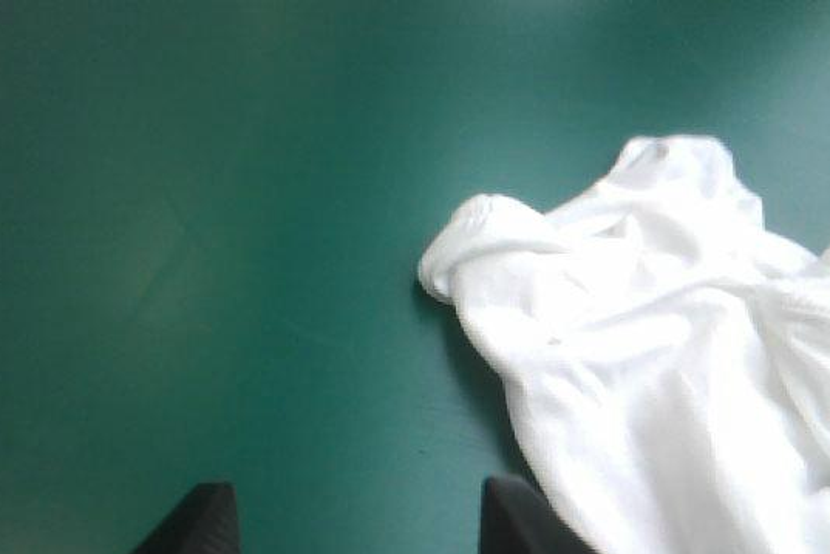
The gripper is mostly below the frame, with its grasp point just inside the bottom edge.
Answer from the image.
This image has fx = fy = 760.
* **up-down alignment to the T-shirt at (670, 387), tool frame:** Down 4.9 cm
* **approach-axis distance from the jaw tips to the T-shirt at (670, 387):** 16.1 cm
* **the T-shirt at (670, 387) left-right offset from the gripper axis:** Right 11.8 cm
